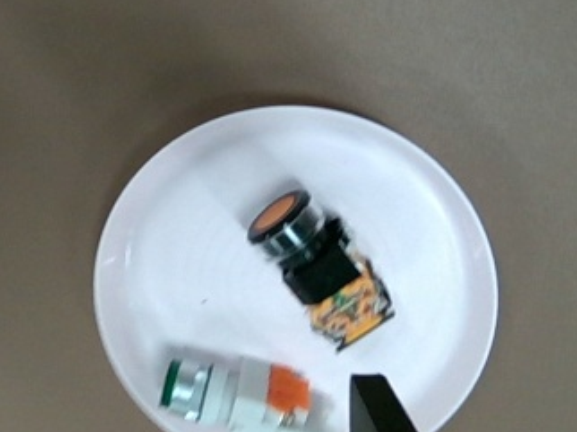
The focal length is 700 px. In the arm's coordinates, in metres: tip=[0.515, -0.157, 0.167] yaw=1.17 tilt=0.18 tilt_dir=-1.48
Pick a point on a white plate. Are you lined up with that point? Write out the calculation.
White plate: pixel (181, 235)
Where the gripper would land: (219, 191)
Offset right in the image ≈ -0.018 m
Offset up in the image ≈ -0.022 m
Image right, in the arm's axes = (cos(yaw), sin(yaw)) = (cos(1.17), sin(1.17)) = (0.390, 0.921)
Image up, in the arm's axes = (-sin(yaw), cos(yaw)) = (-0.921, 0.390)
Move = offset right * image right + offset up * image up = -0.018 * (0.390, 0.921) + (-0.022) * (-0.921, 0.390) = (0.013, -0.025) m
Goal = tip + move = (0.515, -0.157) + (0.013, -0.025) = (0.528, -0.182) m
Distance to move = sqrt(0.013^2 + (-0.025)^2) = 0.028 m
Lined up (within 0.02 m)? 0.028 >= 0.02, so no
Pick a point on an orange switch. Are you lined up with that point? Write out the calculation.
Orange switch: pixel (314, 253)
Where the gripper would land: (219, 191)
Offset right in the image ≈ 0.044 m
Offset up in the image ≈ -0.020 m
Image right, in the arm's axes = (cos(yaw), sin(yaw)) = (cos(1.17), sin(1.17)) = (0.390, 0.921)
Image up, in the arm's axes = (-sin(yaw), cos(yaw)) = (-0.921, 0.390)
Move = offset right * image right + offset up * image up = 0.044 * (0.390, 0.921) + (-0.020) * (-0.921, 0.390) = (0.036, 0.033) m
Goal = tip + move = (0.515, -0.157) + (0.036, 0.033) = (0.551, -0.124) m
Distance to move = sqrt(0.036^2 + 0.033^2) = 0.049 m
Lined up (within 0.02 m)? 0.049 >= 0.02, so no
